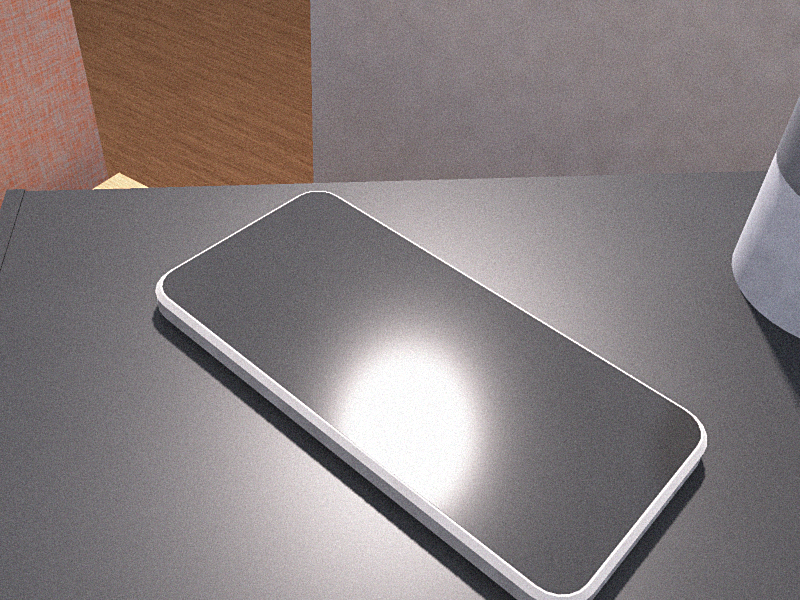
The estimated distance from the point at (326, 92) to the phone at (440, 393) is 37.0 in.
When the point at (444, 281) and the point at (505, 523) are compared by camera distance, the farther is the point at (444, 281).
The phone at (440, 393) sits 8.6 in from the camera.
